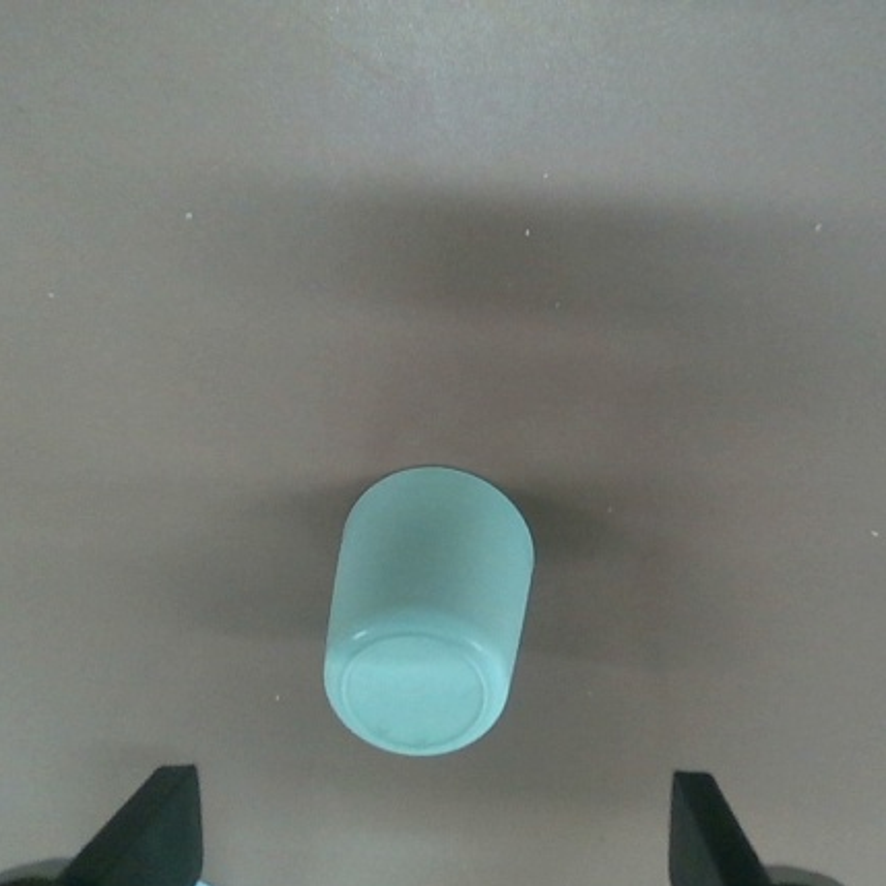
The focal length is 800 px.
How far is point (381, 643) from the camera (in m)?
0.232
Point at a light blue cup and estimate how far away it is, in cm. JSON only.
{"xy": [434, 573], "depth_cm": 24.8}
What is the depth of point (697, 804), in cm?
13.3
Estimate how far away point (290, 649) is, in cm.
33.8
